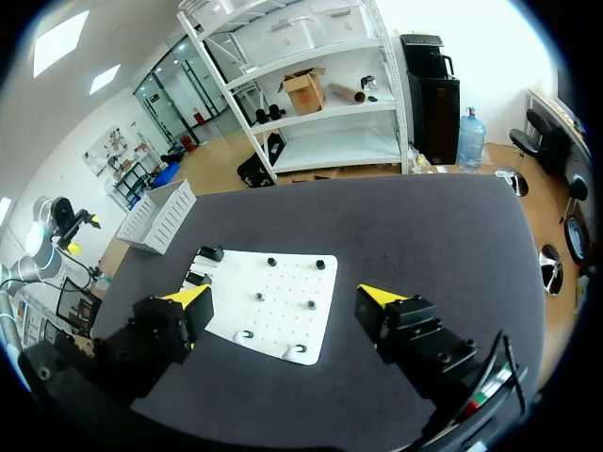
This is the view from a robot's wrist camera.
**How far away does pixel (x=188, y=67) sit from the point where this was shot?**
2.067 meters.

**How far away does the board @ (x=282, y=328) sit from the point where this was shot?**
0.240 meters.

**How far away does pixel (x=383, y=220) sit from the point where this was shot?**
0.296 meters.

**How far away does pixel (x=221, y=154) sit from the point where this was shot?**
2.959 meters.

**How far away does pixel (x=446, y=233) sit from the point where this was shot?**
0.234 meters.

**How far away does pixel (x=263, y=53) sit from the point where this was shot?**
1.214 meters.

